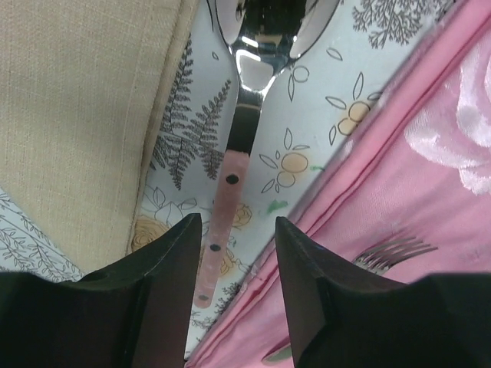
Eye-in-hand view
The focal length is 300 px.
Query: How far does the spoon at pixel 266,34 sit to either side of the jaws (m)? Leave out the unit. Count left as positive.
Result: -0.011
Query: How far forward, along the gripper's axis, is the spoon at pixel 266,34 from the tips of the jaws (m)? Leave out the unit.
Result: 0.035
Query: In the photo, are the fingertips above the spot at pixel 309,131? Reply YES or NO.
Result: NO
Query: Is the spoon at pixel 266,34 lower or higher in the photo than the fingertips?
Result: higher
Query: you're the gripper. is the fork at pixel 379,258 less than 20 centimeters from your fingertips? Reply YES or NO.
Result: YES
